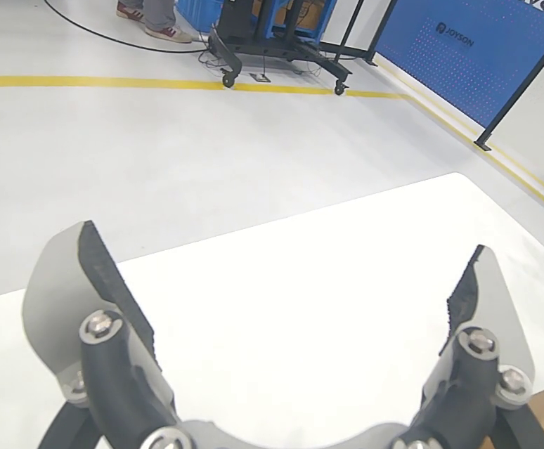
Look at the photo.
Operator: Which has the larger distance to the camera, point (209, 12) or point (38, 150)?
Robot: point (209, 12)
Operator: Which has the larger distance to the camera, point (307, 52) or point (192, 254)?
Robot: point (307, 52)
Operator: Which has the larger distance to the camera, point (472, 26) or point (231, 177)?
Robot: point (472, 26)
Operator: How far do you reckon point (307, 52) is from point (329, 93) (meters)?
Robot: 0.36
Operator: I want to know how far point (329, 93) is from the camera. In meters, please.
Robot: 2.53
